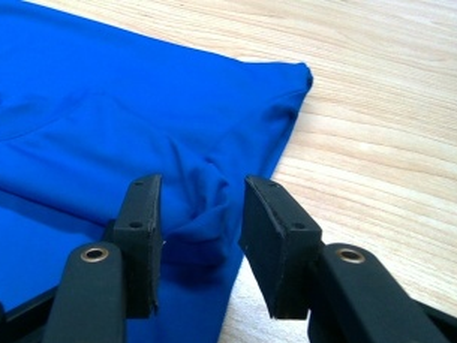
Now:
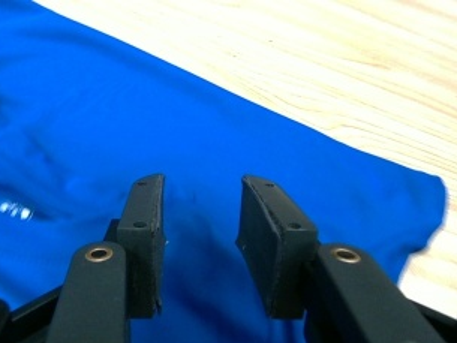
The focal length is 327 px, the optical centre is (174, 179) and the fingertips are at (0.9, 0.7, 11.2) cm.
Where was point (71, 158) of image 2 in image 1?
[7, 87]
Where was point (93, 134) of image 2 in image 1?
[26, 71]
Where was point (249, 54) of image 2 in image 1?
[162, 14]
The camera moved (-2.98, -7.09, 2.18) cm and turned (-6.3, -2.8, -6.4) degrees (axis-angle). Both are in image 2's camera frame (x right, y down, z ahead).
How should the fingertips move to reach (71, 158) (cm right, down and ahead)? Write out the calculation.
Same point in image 1: (7, 87)
Lens distortion: small
Corrected for the turn = (7, 87) rotated by (6.3, 2.8, 6.4) degrees = (34, 32)
Parallax in y = 32 - 158 = -126 px
Pixels from centre = 32 - 179 = -147 px
Depth = (focal length · move down - pixels from centre · move ahead) / parallax = (327 · (-7.09) - (-147) · 2.18) / (-126) = (-2318.43 - (-320.46)) / (-126) = -1997.97 / (-126) = 15.9 cm
Right of the camera = (x - centre x) · depth / focal length = (71 - 174) · 15.9 / 327 = -5.0 cm
Down from the camera = (y - centre y) · depth / focal length = (158 - 179) · 15.9 / 327 = -1.0 cm
Offset = (right, down, depth) - fingertips = (-5.0, -1.0, 15.9) - (0.9, 0.7, 11.2) = (-5.9, -1.7, 4.7) cm
Is that point where the fingertips would close? no
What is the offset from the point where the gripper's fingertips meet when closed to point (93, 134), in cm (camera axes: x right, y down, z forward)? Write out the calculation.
Same point in image 1: (26, 71)
Lens distortion: small
Corrected for the turn = (26, 71) rotated by (6.3, 2.8, 6.4) degrees = (54, 16)
Parallax in y = 16 - 134 = -118 px
Pixels from centre = 16 - 179 = -163 px
Depth = (focal length · move down - pixels from centre · move ahead) / parallax = (327 · (-7.09) - (-163) · 2.18) / (-118) = (-2318.43 - (-355.34)) / (-118) = -1963.09 / (-118) = 16.6 cm
Right of the camera = (x - centre x) · depth / focal length = (93 - 174) · 16.6 / 327 = -4.1 cm
Down from the camera = (y - centre y) · depth / focal length = (134 - 179) · 16.6 / 327 = -2.3 cm
Offset = (right, down, depth) - fingertips = (-4.1, -2.3, 16.6) - (0.9, 0.7, 11.2) = (-5.0, -3.0, 5.4) cm
Is that point where the fingertips would close? no
